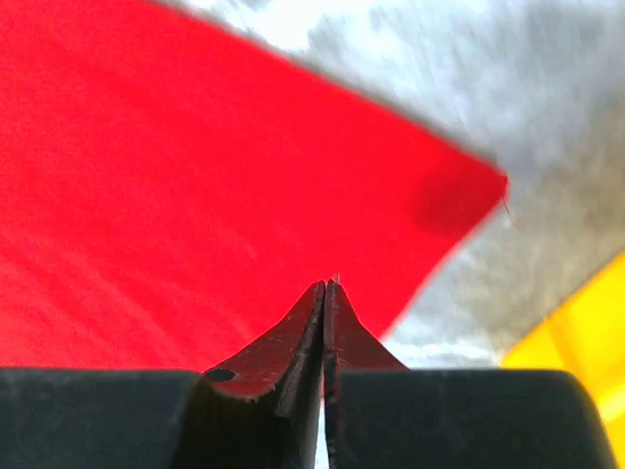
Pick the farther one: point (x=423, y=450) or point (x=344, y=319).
Of point (x=423, y=450) and point (x=344, y=319), the more remote from the camera is point (x=344, y=319).
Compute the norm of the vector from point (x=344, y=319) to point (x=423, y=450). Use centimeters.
The 3D distance between point (x=344, y=319) and point (x=423, y=450) comes to 8.0 cm.
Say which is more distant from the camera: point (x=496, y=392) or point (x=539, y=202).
Depth comparison of point (x=496, y=392) and point (x=539, y=202): the farther is point (x=539, y=202).
